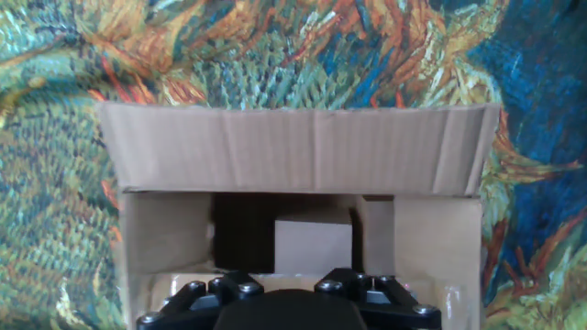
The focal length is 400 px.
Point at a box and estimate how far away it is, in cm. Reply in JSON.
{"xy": [190, 151], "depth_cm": 21.6}
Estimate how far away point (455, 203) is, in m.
0.224
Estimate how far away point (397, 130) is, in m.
0.200
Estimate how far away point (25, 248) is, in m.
0.385
